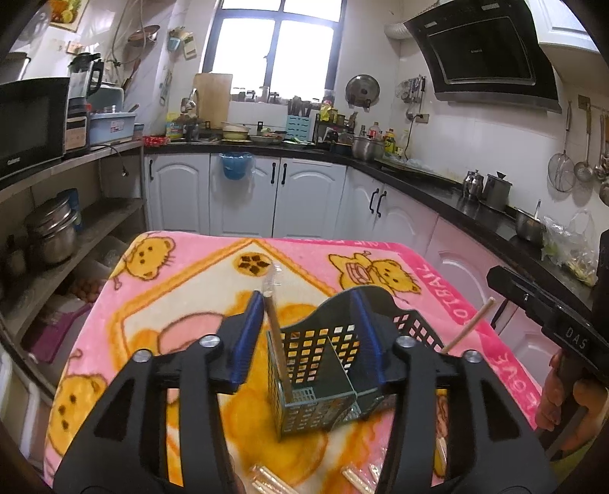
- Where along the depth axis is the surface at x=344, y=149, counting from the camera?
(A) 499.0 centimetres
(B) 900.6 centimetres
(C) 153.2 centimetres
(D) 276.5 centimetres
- (C) 153.2 centimetres
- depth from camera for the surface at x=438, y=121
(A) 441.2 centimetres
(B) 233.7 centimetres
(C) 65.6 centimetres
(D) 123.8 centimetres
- (D) 123.8 centimetres
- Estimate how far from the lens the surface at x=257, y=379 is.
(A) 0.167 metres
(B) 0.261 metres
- (B) 0.261 metres
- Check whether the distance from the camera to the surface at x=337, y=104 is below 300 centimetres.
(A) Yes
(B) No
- (A) Yes
